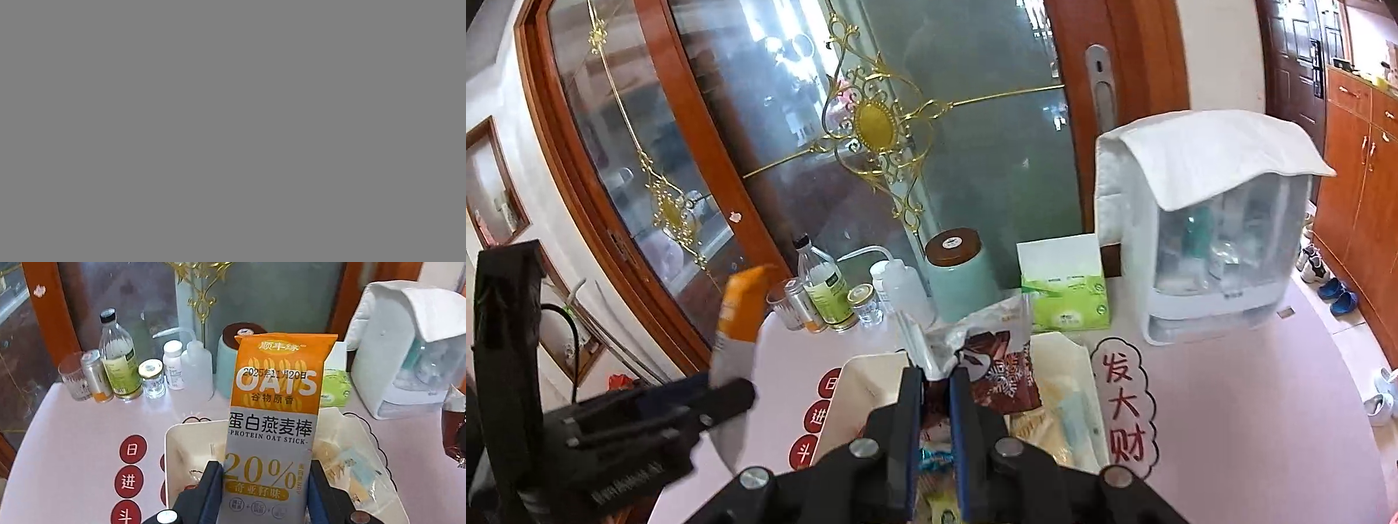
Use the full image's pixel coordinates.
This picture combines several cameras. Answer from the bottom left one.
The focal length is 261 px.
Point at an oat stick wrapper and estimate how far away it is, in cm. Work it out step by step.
Pixel: (272, 450)
Opposite edges: (226, 442), (312, 454)
Span in the image = √((312 − 226)² + (454 − 442)²) = 87 px
Actual span ≈ 3.7 cm
Distance from the camera = focal length × actual span / span in the image = 261 × 3.7 / 87 = 11.1 cm
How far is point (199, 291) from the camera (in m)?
0.47
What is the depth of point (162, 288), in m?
0.45
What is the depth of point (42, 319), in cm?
39.4
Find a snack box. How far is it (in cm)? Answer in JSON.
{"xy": [340, 430], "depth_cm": 45.9}
